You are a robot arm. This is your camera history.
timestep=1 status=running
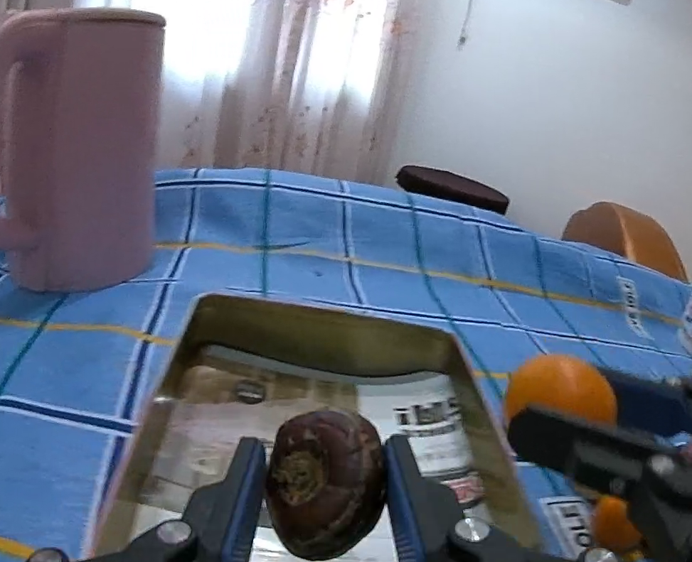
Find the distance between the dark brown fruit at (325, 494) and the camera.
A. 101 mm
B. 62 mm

A. 101 mm

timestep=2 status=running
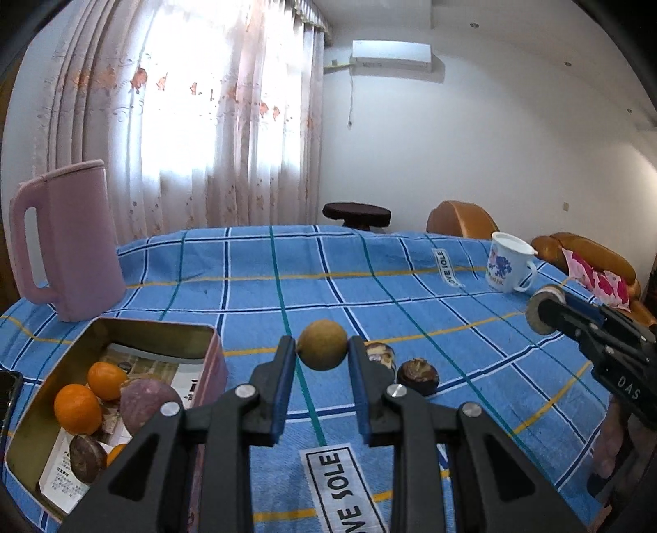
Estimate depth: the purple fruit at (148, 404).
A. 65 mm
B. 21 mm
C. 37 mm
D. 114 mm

D. 114 mm

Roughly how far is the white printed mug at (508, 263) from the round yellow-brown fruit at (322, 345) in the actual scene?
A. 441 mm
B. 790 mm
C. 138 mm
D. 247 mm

A. 441 mm

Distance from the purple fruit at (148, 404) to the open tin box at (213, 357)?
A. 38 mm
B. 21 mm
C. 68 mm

C. 68 mm

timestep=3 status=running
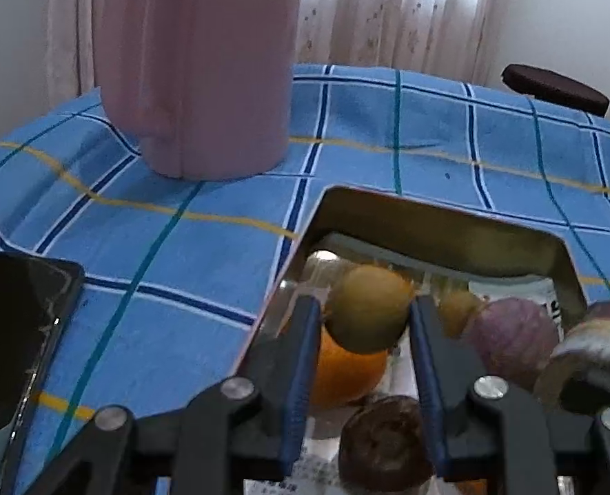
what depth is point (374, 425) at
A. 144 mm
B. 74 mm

A. 144 mm

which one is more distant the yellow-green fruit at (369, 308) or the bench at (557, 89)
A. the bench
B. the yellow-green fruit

A. the bench

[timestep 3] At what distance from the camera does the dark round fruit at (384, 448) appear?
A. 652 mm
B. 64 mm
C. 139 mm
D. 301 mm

C. 139 mm

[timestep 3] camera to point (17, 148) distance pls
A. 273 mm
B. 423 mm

A. 273 mm

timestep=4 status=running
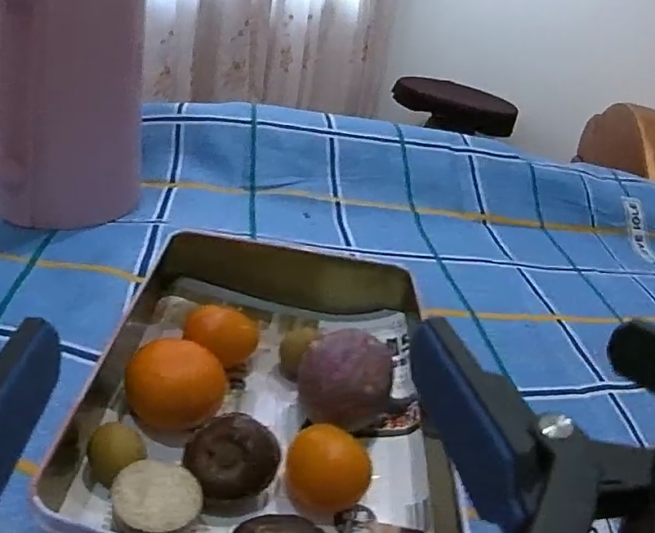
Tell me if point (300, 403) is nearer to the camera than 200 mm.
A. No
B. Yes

A. No

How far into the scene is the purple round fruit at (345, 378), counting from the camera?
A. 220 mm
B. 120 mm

A. 220 mm

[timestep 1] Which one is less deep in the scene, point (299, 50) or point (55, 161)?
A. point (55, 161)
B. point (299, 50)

A. point (55, 161)

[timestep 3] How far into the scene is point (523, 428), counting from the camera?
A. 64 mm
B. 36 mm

A. 64 mm

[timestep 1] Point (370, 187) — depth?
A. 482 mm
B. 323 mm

A. 482 mm

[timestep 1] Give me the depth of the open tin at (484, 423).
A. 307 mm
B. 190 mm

B. 190 mm

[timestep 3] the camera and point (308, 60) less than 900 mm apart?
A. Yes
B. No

B. No

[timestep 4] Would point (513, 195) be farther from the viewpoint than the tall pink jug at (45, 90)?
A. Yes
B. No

A. Yes

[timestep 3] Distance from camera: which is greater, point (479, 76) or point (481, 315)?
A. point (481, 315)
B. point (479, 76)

B. point (479, 76)

